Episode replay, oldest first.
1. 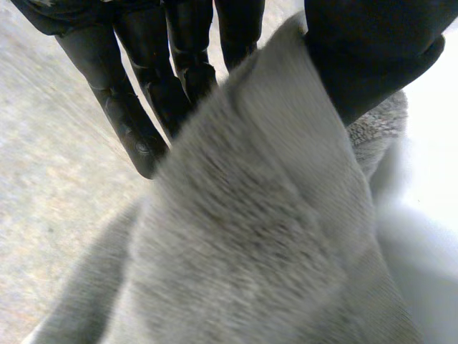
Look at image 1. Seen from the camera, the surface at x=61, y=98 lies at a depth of 0.55m.
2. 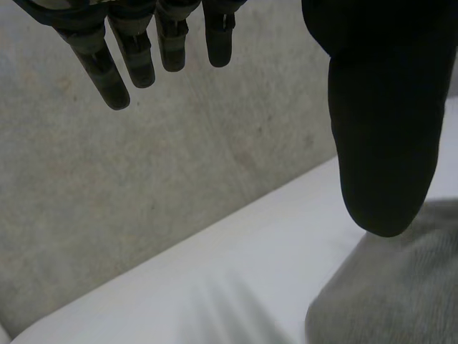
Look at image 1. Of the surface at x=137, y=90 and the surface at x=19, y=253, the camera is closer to the surface at x=19, y=253.
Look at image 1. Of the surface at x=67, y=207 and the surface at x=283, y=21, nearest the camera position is the surface at x=67, y=207.
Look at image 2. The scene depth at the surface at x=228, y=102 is 0.66m.
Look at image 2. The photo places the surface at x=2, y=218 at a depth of 0.55m.
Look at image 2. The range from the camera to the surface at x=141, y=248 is 0.62m.
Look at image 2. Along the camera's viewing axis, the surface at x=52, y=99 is 0.56m out.
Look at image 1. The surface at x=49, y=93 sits 0.54m from the camera.
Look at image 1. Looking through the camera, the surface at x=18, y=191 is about 0.52m away.
